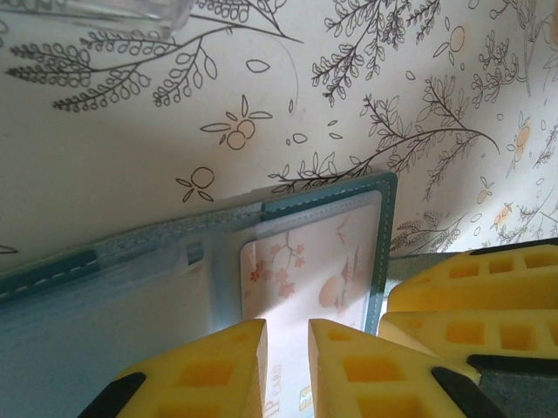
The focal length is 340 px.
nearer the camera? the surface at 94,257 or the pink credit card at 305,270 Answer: surface at 94,257
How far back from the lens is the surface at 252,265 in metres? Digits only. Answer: 0.095
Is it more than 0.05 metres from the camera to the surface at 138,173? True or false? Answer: true
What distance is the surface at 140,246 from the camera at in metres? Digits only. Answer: 0.079
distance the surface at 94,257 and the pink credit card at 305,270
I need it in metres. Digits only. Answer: 0.061
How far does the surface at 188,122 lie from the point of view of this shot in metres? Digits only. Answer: 0.078
